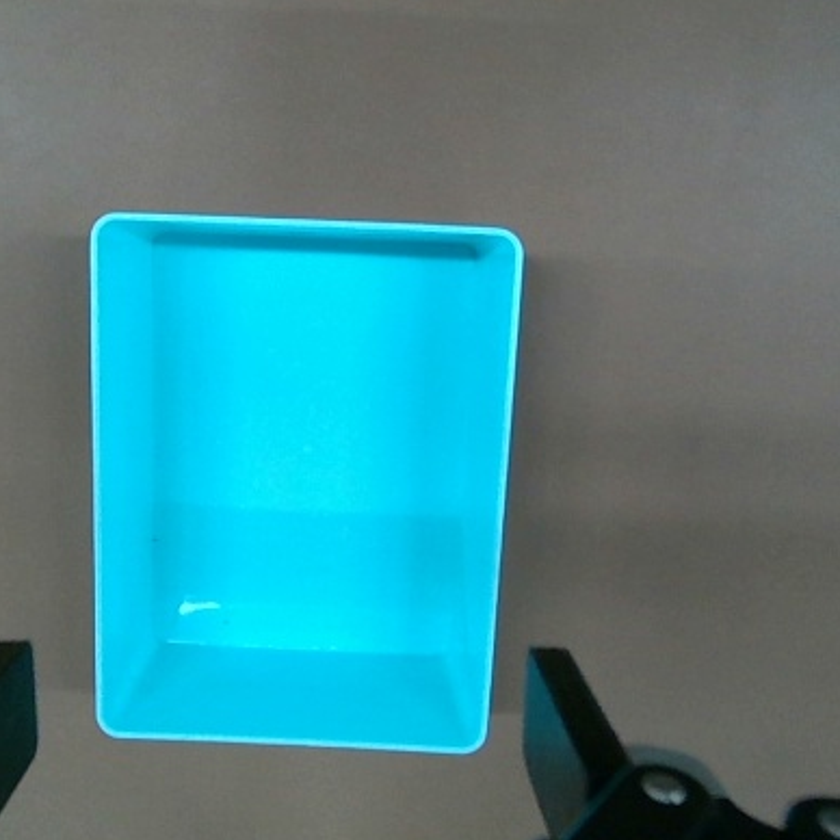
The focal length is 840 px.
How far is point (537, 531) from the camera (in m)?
0.573
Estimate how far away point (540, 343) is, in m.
0.554
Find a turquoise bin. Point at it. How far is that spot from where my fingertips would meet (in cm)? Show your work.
Where the fingertips would meet: at (287, 665), depth ~ 16.4 cm
Turquoise bin: at (306, 377), depth ~ 55.9 cm
Forward = object depth - fingertip depth = 55.9 - 16.4 = 39.5 cm
Right of the fingertips ~ -1.4 cm
Down from the fingertips ~ -4.8 cm
Straight-line distance = sqrt(forward**2 + right**2 + down**2) = sqrt(39.5**2 + (-1.4)**2 + (-4.8)**2) = 39.8 cm
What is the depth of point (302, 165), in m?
0.542
